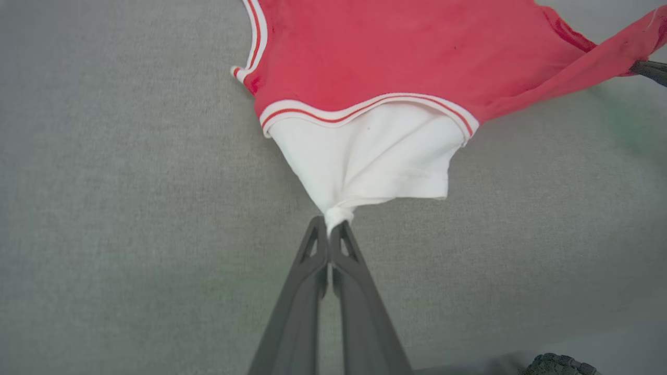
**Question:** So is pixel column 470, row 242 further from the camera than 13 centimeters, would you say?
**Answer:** yep

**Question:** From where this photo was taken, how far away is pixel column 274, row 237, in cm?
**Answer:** 19.8 centimeters

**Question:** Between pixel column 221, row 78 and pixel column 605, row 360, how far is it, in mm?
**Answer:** 423 millimeters

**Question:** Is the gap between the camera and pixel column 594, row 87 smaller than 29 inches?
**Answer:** yep

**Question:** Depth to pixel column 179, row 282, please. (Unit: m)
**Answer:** 0.183 meters

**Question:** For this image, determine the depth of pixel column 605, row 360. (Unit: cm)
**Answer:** 20.1 centimeters

